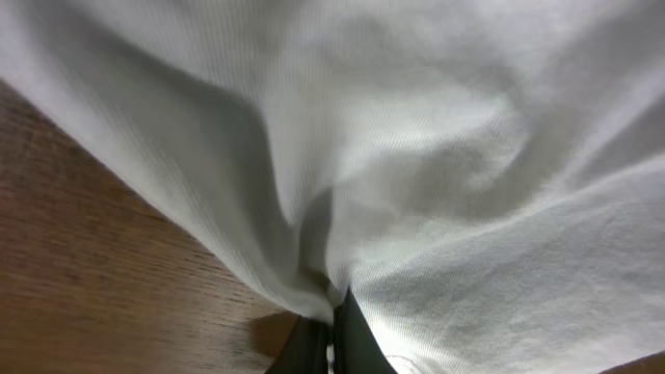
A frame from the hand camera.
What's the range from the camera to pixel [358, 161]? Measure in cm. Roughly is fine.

8 centimetres

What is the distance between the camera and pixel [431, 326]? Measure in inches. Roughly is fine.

4 inches

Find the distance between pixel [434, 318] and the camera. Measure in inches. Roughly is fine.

4 inches

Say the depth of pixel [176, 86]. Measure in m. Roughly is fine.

0.06 metres

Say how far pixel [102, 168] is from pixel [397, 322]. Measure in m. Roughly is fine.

0.09 metres

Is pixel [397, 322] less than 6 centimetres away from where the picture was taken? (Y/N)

N

